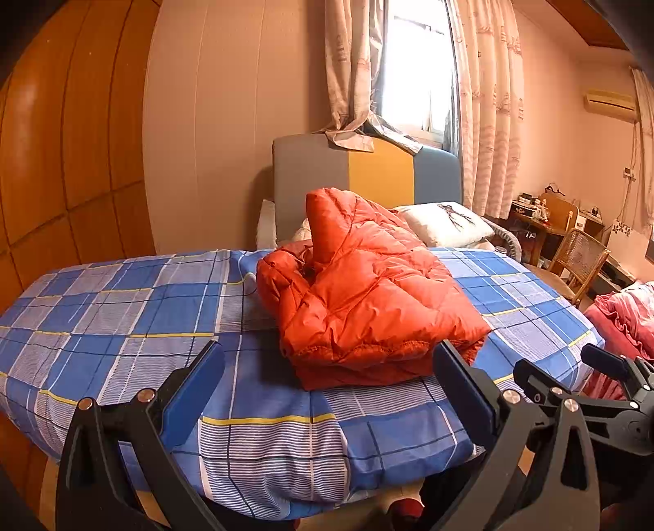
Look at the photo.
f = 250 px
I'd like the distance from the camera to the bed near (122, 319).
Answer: 14.8 inches
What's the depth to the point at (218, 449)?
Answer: 7.8 inches
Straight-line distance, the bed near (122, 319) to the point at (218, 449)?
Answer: 14.1 inches
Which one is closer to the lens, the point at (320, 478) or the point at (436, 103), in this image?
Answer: The point at (320, 478)
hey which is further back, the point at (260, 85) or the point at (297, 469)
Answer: The point at (260, 85)
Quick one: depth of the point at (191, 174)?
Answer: 54.3 inches
